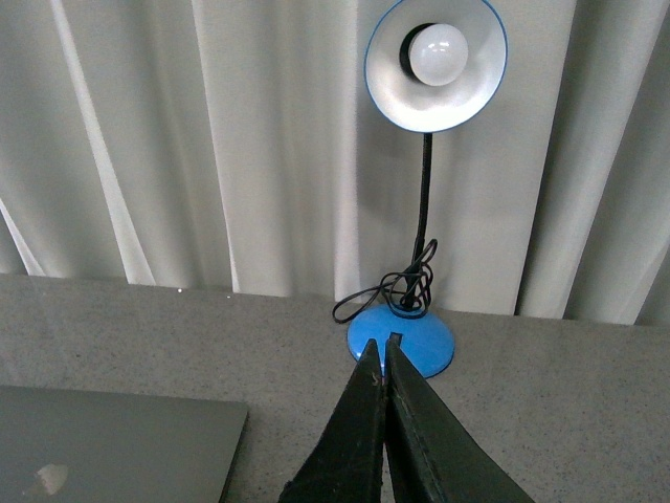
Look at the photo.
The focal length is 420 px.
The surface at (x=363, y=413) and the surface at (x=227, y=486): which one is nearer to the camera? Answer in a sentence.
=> The surface at (x=363, y=413) is nearer.
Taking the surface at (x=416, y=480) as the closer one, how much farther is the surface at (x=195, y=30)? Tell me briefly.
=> Just about 42.6 cm.
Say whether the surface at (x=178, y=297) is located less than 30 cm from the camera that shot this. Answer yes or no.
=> No
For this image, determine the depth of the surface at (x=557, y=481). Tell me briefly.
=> 39.4 cm.
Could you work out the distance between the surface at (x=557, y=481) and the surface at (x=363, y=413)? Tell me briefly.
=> roughly 42.4 cm
